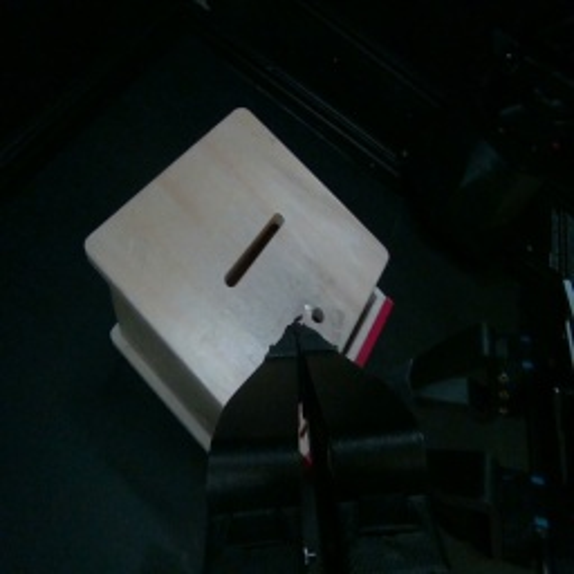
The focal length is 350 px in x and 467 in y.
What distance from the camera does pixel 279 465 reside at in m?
0.072

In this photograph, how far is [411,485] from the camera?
72 mm

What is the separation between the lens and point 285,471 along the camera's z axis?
0.235 ft
